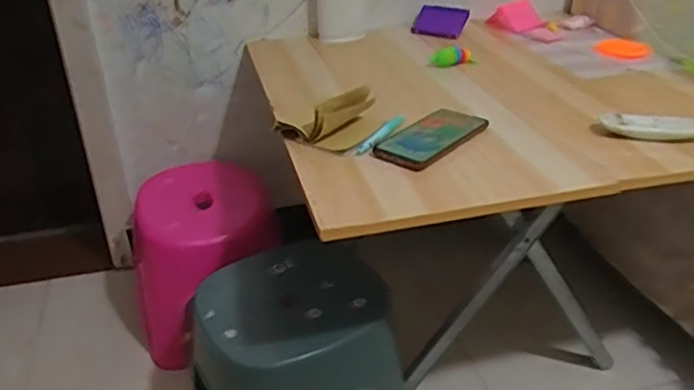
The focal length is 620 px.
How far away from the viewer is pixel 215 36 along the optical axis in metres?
1.180

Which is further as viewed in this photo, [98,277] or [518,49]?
[98,277]

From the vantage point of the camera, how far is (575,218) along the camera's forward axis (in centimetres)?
135.0

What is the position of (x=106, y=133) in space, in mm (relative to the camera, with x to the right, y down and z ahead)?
(-485, -125, 1240)

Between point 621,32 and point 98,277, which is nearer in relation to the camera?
point 621,32

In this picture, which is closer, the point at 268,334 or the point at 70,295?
the point at 268,334

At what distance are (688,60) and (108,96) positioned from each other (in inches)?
43.99

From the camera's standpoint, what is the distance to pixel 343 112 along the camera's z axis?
80.0cm

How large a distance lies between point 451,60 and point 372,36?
0.248 meters

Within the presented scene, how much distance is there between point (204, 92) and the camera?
4.087ft

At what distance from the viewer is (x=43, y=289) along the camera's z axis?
1371 mm

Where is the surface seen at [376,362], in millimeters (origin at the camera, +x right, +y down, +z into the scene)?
(42, 242, 888)

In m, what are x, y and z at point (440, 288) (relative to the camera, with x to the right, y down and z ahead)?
(0.152, 0.152, 1.000)

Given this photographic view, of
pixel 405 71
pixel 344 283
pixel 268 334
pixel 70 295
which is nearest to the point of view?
pixel 268 334

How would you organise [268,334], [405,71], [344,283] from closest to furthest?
1. [268,334]
2. [344,283]
3. [405,71]

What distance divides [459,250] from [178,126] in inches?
25.03

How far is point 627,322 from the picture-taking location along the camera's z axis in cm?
126.7

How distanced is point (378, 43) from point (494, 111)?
1.425ft

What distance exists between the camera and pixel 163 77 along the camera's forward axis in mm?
1208

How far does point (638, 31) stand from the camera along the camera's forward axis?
3.821 feet

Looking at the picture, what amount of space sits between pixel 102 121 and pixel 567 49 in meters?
0.906

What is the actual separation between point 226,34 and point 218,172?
273mm

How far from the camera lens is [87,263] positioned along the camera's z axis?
146.1 centimetres
